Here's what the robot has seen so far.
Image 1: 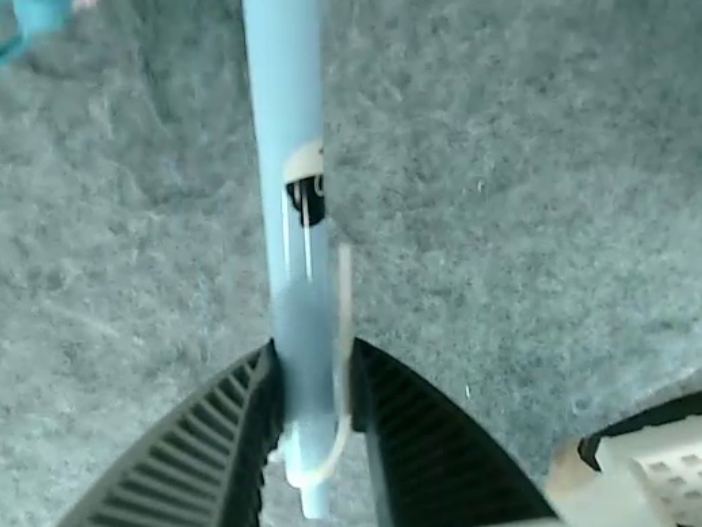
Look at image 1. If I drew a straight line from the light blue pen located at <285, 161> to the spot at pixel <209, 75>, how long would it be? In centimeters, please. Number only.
12.0
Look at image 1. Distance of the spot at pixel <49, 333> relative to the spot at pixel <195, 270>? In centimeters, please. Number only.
6.9
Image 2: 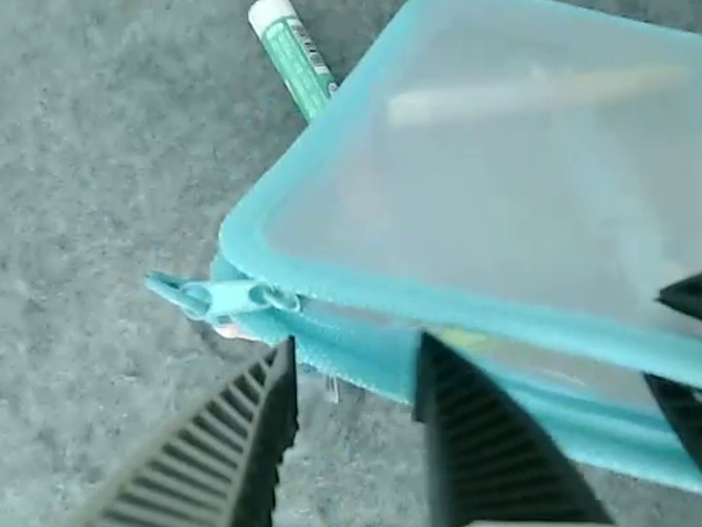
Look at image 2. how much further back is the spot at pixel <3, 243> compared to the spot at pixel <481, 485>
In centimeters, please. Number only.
18.8
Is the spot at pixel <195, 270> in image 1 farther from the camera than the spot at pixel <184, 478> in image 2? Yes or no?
Yes
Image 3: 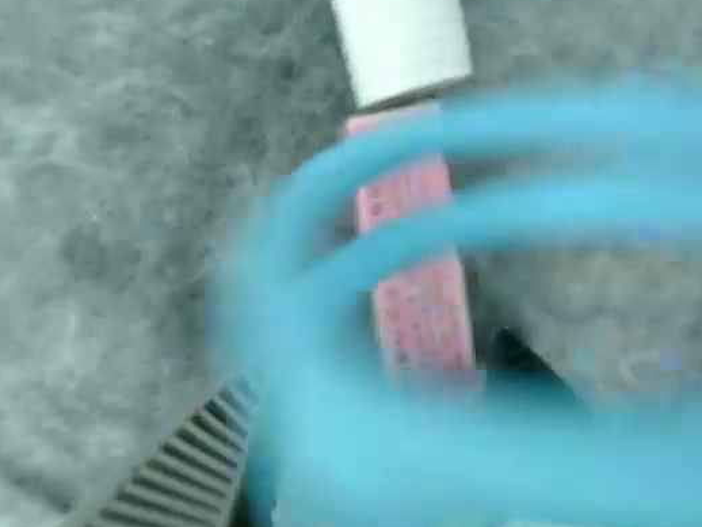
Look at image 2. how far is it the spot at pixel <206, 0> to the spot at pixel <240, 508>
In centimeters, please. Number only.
25.4
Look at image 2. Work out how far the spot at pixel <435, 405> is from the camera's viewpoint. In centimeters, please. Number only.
10.5
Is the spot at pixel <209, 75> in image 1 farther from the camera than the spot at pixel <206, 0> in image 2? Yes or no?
No
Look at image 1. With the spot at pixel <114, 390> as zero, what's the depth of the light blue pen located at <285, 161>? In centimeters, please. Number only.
-14.4
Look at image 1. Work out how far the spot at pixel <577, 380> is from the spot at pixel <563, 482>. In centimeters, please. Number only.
4.1
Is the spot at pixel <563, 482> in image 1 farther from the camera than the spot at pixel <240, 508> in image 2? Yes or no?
Yes
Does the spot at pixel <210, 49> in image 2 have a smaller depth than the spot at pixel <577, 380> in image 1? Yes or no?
No
